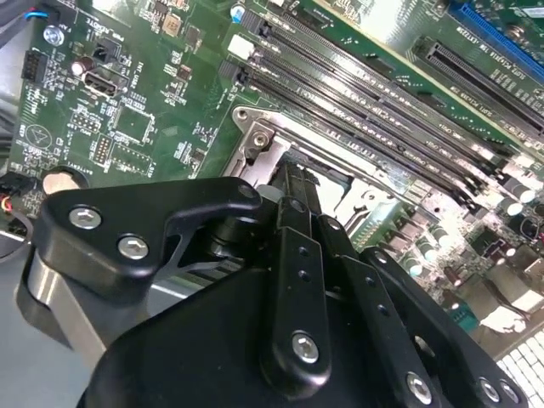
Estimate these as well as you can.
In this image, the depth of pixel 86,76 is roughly 5.6 inches.
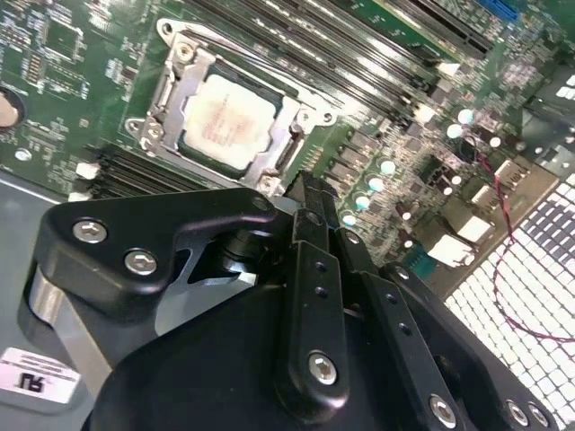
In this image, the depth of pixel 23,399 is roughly 5.1 inches.
